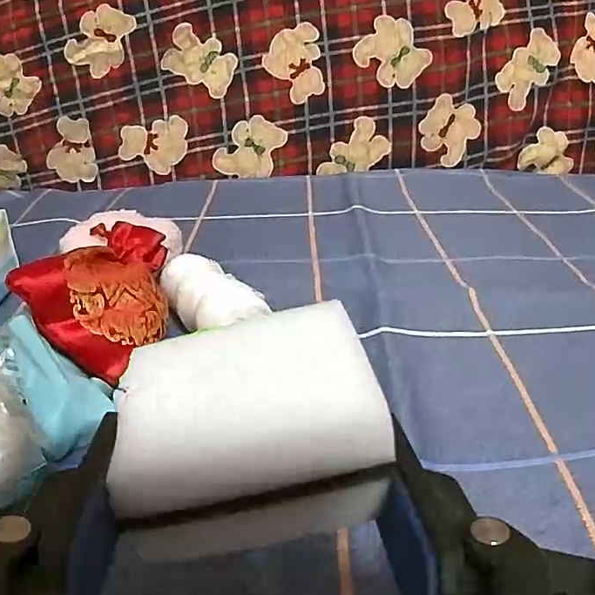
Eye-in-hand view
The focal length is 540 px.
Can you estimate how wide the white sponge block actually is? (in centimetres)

5.4 centimetres.

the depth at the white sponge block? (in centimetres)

10.2 centimetres.

